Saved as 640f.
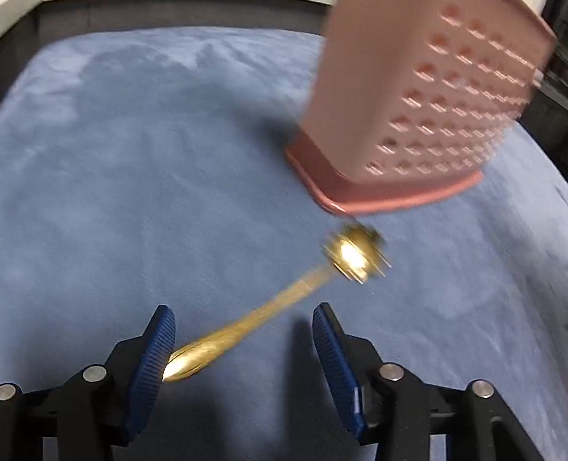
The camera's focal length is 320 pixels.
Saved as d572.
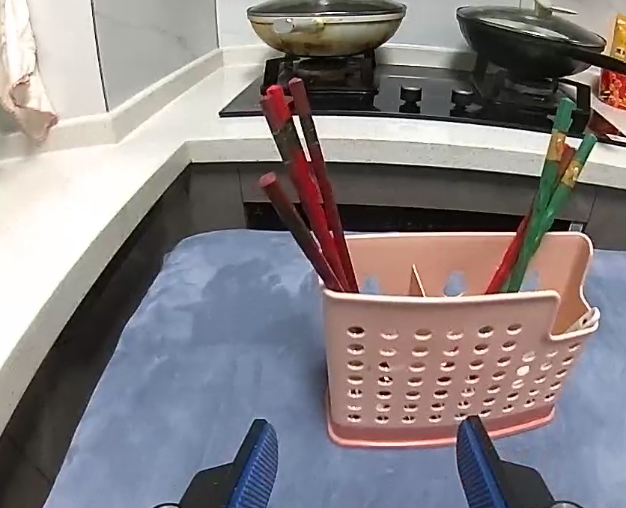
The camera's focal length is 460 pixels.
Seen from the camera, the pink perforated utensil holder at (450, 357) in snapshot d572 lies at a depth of 262 mm.
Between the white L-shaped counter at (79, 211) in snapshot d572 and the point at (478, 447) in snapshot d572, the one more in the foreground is the point at (478, 447) in snapshot d572.
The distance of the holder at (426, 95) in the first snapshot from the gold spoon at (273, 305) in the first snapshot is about 115 mm.
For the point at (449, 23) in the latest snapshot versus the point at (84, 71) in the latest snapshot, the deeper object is the point at (449, 23) in the latest snapshot.
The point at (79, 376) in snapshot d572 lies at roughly 453 mm from the camera.
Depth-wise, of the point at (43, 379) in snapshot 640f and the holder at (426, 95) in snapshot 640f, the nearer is the point at (43, 379) in snapshot 640f.
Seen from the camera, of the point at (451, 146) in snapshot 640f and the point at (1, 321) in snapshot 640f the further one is the point at (451, 146) in snapshot 640f.
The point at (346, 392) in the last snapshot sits 292 mm from the camera.
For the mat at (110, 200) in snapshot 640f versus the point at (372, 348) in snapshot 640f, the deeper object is the mat at (110, 200) in snapshot 640f.
